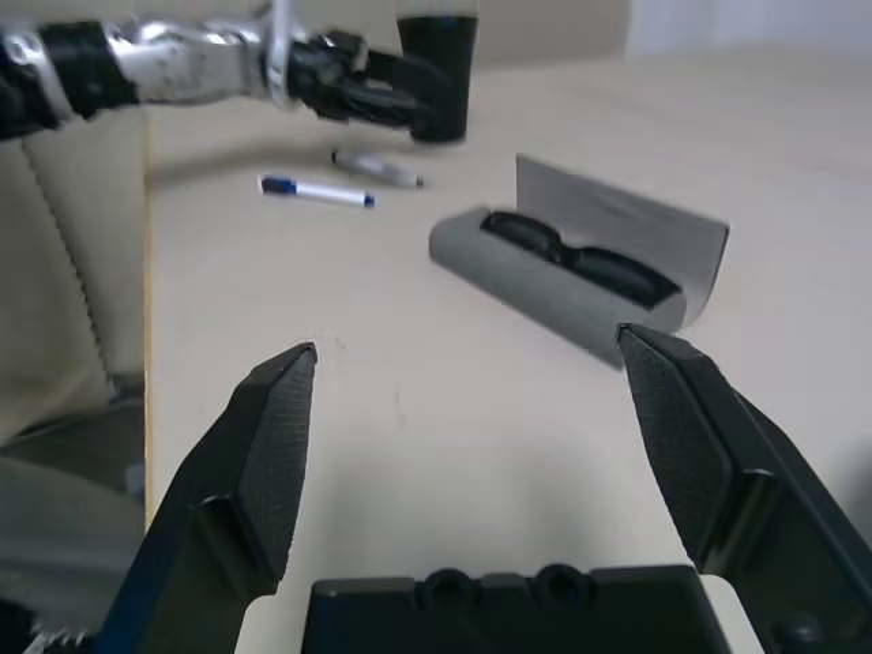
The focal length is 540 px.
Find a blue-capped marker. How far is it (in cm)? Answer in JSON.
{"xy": [274, 184], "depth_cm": 41.2}
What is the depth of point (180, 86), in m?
0.408
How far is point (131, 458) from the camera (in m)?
1.038
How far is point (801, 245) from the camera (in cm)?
39.5
